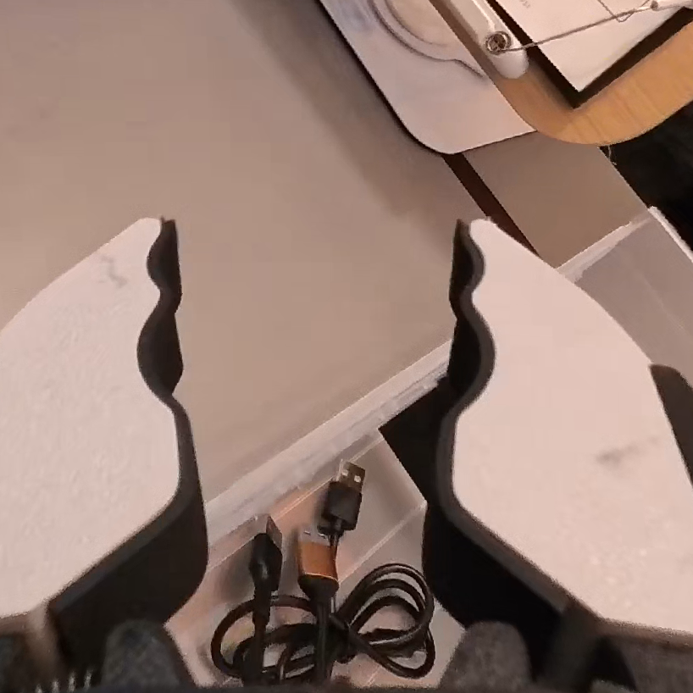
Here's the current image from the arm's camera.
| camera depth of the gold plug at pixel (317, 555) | 26.8 cm |
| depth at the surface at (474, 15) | 32.4 cm |
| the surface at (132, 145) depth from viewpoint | 31.9 cm |
